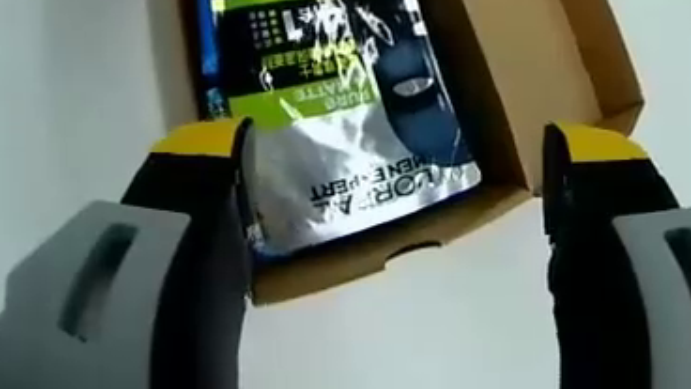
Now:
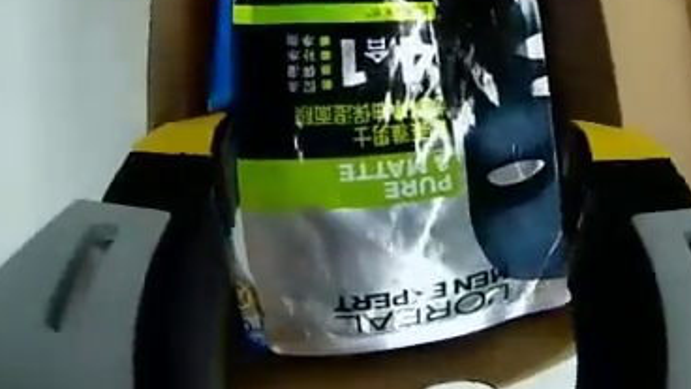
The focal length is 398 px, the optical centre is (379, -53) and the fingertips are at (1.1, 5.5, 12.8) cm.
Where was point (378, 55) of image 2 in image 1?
[307, 18]
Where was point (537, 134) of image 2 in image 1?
[423, 60]
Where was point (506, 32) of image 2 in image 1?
out of view
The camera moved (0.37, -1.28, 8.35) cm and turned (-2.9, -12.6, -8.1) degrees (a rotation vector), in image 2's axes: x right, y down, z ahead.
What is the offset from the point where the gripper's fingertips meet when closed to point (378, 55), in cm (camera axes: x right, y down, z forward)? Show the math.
Match in image 1: (307, 18)
Lens distortion: small
Without the rotation = (307, 18) rotated by (2.9, 12.6, 8.1) degrees = (388, -8)
Parallax in y = -8 - 55 = -63 px
Pixels from centre = -8 - (-53) = 45 px
Depth = (focal length * move down - pixels from centre * move ahead) / parallax = (398 * (-1.28) - 45 * 8.35) / (-63) = (-509.44 - 375.75) / (-63) = -885.19 / (-63) = 14.1 cm
Right of the camera = (x - centre x) * depth / focal length = (378 - 379) * 14.1 / 398 = 0.0 cm
Down from the camera = (y - centre y) * depth / focal length = (55 - (-53)) * 14.1 / 398 = 3.8 cm
From the fingertips = (right, down, depth) - fingertips = (0.0, 3.8, 14.1) - (1.1, 5.5, 12.8) = (-1.1, -1.7, 1.3) cm
If I closed now, would that point be between the fingertips? maybe
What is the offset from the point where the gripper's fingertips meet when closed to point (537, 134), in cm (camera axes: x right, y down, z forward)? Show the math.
Match in image 1: (423, 60)
Lens distortion: too large to triangulate
Depth by eye ≈ 13.6 cm
Right of the camera ≈ 6.3 cm
Down from the camera ≈ 7.4 cm
From the fingertips = (right, down, depth) - fingertips = (6.3, 7.4, 13.6) - (1.1, 5.5, 12.8) = (5.2, 1.9, 0.8) cm
If I closed now, would that point be between the fingertips? no
